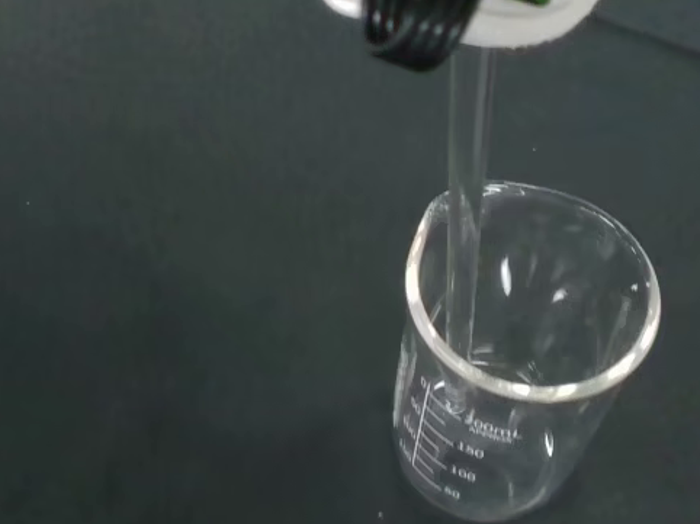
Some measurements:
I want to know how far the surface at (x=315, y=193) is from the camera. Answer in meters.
I'd estimate 0.379 m.

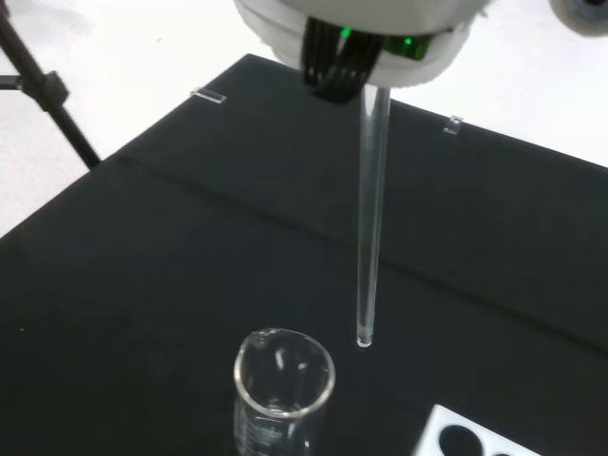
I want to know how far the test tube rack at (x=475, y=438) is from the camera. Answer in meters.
I'd estimate 0.390 m.

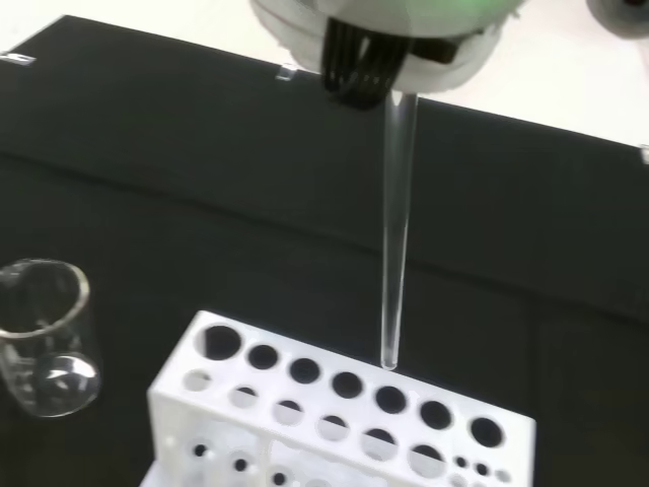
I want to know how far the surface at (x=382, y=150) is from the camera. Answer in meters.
I'd estimate 0.764 m.

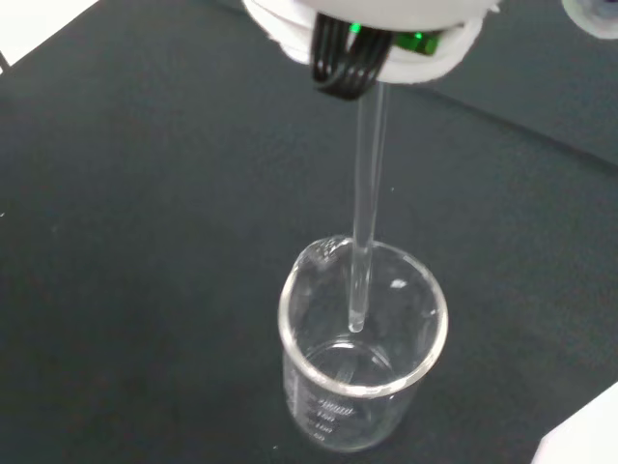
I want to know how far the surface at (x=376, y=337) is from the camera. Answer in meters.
I'd estimate 0.308 m.

